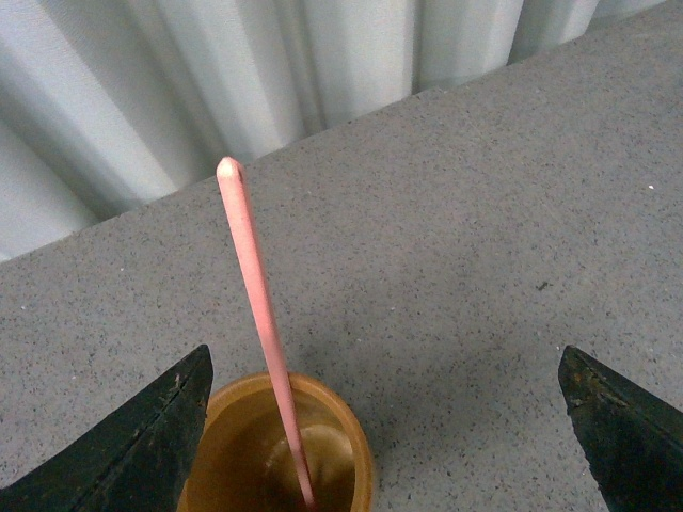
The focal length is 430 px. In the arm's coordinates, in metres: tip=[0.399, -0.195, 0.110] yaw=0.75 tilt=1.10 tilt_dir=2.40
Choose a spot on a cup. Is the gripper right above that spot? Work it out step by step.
Cup: pixel (259, 479)
Going straight down, the gripper lands at: (398, 468)
Offset right in the image ≈ -0.076 m
Offset up in the image ≈ -0.011 m
Image right, in the arm's axes = (cos(yaw), sin(yaw)) = (cos(0.75), sin(0.75)) = (0.732, 0.682)
Image up, in the arm's axes = (-sin(yaw), cos(yaw)) = (-0.682, 0.732)
Move = offset right · image right + offset up · image up = -0.076 · (0.732, 0.682) + (-0.011) · (-0.682, 0.732) = (-0.048, -0.060) m
New position = tip + move = (0.399, -0.195) + (-0.048, -0.060) = (0.351, -0.255) m
Length of the move = √((-0.048)² + (-0.060)²) = 0.077 m
Lined up (within 0.02 m)? 0.077 ≥ 0.02, so no
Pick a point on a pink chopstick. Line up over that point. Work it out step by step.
Pink chopstick: pixel (228, 173)
Going straight down, the gripper lands at: (398, 468)
Offset right in the image ≈ -0.041 m
Offset up in the image ≈ 0.053 m
Image right, in the arm's axes = (cos(yaw), sin(yaw)) = (cos(0.75), sin(0.75)) = (0.732, 0.682)
Image up, in the arm's axes = (-sin(yaw), cos(yaw)) = (-0.682, 0.732)
Move = offset right · image right + offset up · image up = -0.041 · (0.732, 0.682) + 0.053 · (-0.682, 0.732) = (-0.066, 0.011) m
New position = tip + move = (0.399, -0.195) + (-0.066, 0.011) = (0.333, -0.184) m
Length of the move = √((-0.066)² + 0.011²) = 0.067 m
Lined up before moving (within 0.02 m)? 0.067 ≥ 0.02, so no
